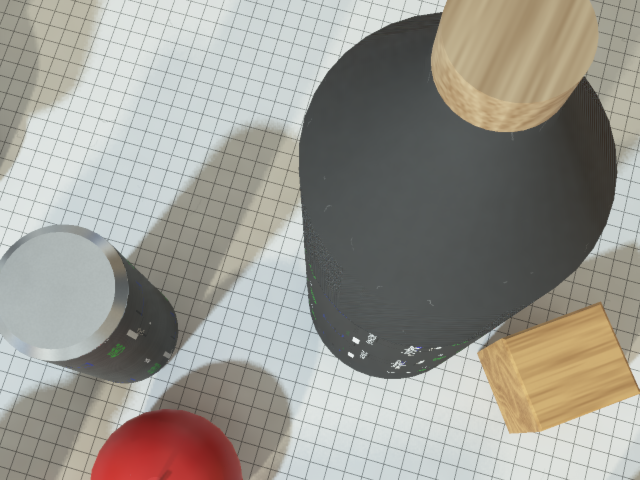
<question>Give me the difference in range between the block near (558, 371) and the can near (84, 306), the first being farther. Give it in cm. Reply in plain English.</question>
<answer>Around 6.1 cm deeper.</answer>
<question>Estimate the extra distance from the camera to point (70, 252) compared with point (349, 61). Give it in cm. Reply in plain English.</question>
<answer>9.9 cm.</answer>
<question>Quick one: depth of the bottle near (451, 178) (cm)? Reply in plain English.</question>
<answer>Close to 20.1 cm.</answer>
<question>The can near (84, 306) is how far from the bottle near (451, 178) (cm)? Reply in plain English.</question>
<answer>I'd say 18.5 cm.</answer>
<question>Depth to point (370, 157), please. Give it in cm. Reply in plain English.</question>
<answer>Roughly 21.5 cm.</answer>
